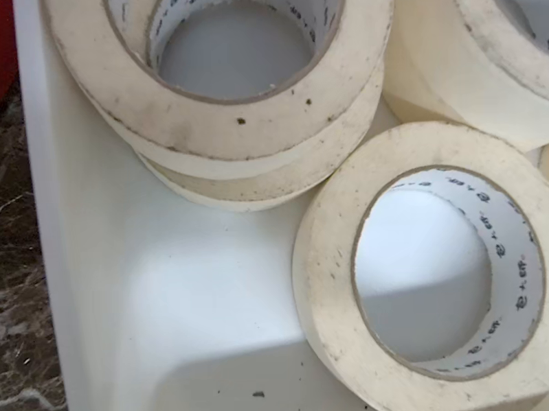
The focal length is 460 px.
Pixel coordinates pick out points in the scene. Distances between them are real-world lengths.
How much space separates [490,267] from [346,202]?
0.320ft

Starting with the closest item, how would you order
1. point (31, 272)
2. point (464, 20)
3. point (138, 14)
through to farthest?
point (464, 20), point (138, 14), point (31, 272)

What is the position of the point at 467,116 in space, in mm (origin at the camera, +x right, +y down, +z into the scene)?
(81, -35, 194)

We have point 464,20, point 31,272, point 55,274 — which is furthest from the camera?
point 31,272

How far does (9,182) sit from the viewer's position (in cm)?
20.8

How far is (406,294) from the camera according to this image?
22.5cm

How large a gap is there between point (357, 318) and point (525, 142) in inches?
4.08

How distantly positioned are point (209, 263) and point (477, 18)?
0.467 feet

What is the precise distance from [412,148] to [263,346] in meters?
0.105

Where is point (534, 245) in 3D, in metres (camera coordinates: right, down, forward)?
(0.109, 0.016, 0.194)

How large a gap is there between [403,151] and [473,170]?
31 millimetres

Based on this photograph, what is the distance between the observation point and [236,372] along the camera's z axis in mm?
209

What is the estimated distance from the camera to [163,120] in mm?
144

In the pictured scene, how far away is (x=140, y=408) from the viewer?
0.178 meters

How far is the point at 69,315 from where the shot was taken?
0.136 meters

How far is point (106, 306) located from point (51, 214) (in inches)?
1.46

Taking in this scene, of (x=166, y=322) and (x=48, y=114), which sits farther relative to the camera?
(x=166, y=322)

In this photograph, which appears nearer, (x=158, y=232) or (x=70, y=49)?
(x=70, y=49)

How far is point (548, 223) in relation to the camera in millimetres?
195

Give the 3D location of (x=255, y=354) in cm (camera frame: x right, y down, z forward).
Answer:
(-0.9, 6.3, 21.1)

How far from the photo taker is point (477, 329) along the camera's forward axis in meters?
0.228

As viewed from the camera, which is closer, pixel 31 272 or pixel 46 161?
pixel 46 161

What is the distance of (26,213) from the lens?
0.679ft
